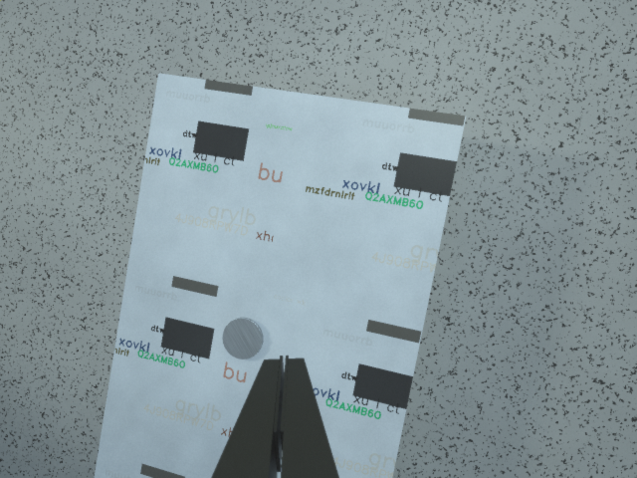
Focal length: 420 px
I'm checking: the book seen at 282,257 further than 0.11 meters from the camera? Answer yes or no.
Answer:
yes
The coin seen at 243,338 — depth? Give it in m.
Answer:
roughly 0.206 meters
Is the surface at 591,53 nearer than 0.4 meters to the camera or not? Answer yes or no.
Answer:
yes
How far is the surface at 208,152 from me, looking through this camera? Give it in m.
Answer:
roughly 0.208 meters
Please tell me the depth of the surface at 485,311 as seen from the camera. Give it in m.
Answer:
roughly 0.219 meters
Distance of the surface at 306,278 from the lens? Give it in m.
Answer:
roughly 0.202 meters
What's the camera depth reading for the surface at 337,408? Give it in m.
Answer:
roughly 0.201 meters
